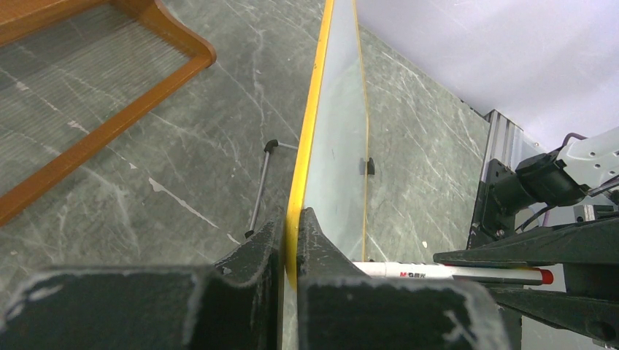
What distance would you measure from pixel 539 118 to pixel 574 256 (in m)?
0.757

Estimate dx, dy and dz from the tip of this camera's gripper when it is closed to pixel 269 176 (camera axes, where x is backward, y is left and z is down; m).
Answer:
(-0.287, 0.048, -0.019)

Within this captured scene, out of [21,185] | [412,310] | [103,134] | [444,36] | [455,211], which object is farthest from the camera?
[444,36]

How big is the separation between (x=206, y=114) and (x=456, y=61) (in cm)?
61.4

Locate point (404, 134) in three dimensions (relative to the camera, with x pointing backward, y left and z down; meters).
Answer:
(-0.598, -0.181, -0.081)

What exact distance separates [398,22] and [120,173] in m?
0.687

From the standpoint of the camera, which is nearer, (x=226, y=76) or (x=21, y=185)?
(x=21, y=185)

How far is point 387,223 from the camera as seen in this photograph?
476 millimetres

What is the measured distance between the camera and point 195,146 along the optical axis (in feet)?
1.360

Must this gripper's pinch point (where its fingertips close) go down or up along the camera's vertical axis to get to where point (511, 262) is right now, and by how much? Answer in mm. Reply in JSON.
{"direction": "down", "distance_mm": 31}

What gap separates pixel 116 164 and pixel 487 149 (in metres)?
0.697

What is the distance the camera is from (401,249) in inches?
18.21

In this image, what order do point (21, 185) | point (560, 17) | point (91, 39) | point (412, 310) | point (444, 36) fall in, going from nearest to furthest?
point (412, 310) < point (21, 185) < point (91, 39) < point (560, 17) < point (444, 36)

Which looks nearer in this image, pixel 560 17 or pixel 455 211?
pixel 455 211

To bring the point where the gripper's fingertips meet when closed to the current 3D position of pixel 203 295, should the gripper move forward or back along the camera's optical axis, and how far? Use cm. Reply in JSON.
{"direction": "back", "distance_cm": 11.4}

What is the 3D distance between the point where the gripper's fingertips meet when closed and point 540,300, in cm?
12.9

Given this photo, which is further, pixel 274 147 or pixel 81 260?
pixel 274 147

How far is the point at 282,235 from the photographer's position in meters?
0.104

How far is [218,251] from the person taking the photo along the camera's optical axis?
360 mm

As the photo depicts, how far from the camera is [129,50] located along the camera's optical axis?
448mm

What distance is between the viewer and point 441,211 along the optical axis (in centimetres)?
53.3

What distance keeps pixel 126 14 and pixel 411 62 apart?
0.631 m

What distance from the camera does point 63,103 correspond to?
1.224 feet

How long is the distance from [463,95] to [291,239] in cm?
83.3

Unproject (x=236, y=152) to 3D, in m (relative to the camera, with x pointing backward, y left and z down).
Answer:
(-0.433, 0.100, -0.033)

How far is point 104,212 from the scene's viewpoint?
1.094 ft

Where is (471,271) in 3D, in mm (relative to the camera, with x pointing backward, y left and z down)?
(-185, -97, 56)
